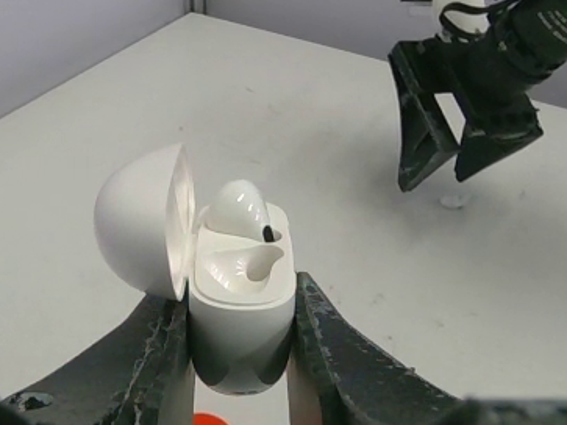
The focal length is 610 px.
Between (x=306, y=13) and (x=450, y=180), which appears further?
(x=306, y=13)

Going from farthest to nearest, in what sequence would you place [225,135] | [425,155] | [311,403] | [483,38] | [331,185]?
[225,135] > [331,185] > [425,155] > [483,38] > [311,403]

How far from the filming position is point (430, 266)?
0.52 metres

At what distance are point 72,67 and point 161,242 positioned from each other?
73.0 cm

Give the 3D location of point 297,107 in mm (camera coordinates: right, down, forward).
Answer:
(15, -123, 717)

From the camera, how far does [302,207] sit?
1.877 feet

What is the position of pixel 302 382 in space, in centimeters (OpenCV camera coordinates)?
(0.3, 2.8, 10.2)

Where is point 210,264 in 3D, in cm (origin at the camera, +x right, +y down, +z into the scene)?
(-1.5, 1.0, 12.0)

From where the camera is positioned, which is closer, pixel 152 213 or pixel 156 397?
pixel 156 397

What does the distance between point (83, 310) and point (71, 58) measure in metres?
0.42

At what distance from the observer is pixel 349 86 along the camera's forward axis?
76.0 centimetres

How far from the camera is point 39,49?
711 mm

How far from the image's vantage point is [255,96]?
732 mm

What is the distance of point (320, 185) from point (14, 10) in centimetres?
39.5

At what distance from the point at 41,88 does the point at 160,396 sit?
730 millimetres

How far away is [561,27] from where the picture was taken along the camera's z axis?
42.3 cm

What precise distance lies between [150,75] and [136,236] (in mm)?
686

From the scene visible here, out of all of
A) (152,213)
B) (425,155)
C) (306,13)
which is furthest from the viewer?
(306,13)

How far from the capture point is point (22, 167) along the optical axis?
1.949 ft

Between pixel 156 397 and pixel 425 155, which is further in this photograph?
pixel 425 155

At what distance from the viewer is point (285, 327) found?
0.11 m

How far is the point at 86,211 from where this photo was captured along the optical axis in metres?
0.55

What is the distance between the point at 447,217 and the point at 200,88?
339 mm
